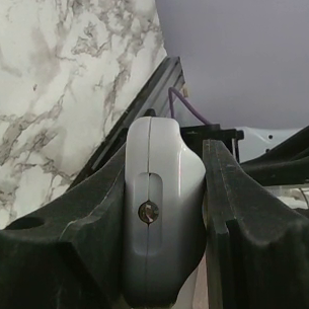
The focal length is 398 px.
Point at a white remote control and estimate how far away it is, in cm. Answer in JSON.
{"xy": [163, 222], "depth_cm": 9.7}
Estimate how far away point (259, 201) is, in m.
0.089
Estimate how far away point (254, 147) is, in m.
0.501
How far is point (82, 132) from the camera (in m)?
0.431
